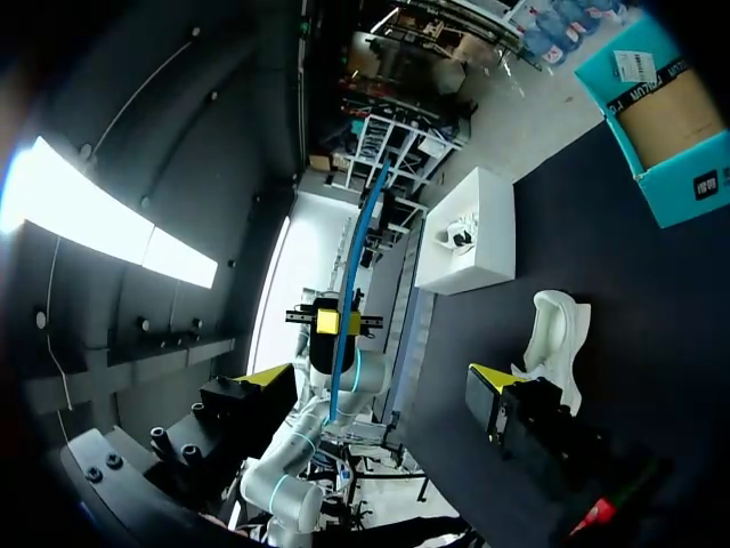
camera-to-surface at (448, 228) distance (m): 0.81
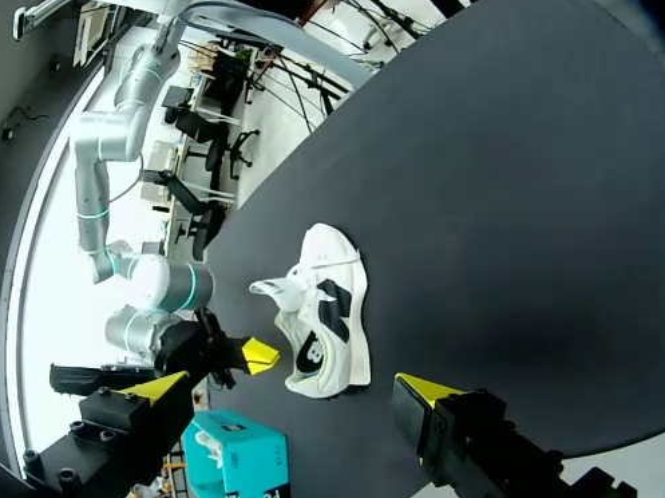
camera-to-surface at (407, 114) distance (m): 0.44
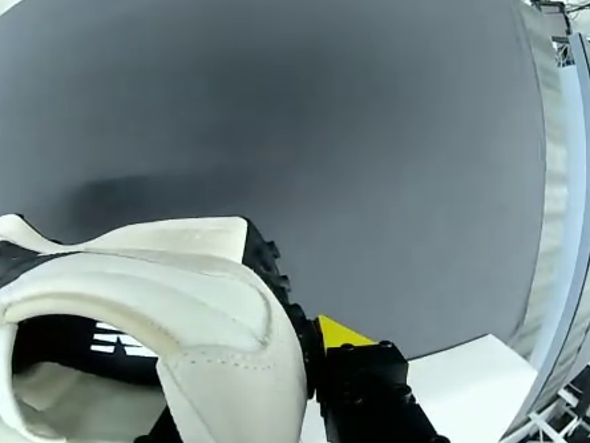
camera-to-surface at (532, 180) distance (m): 0.36
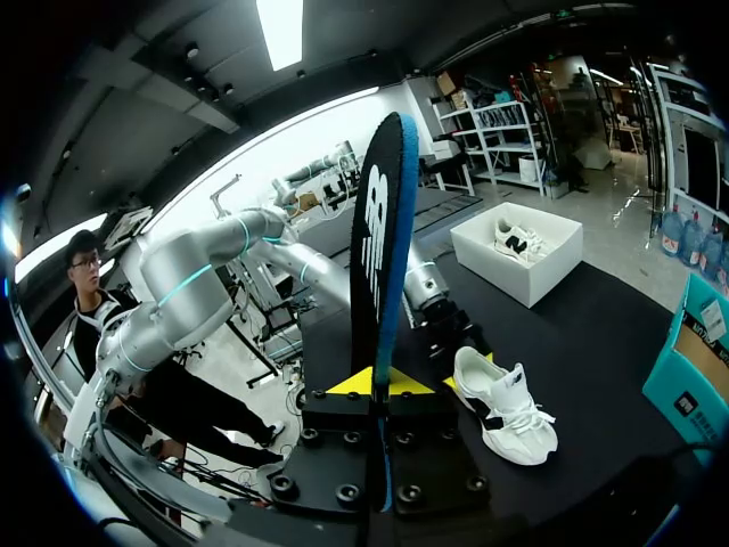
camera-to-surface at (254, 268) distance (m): 1.87
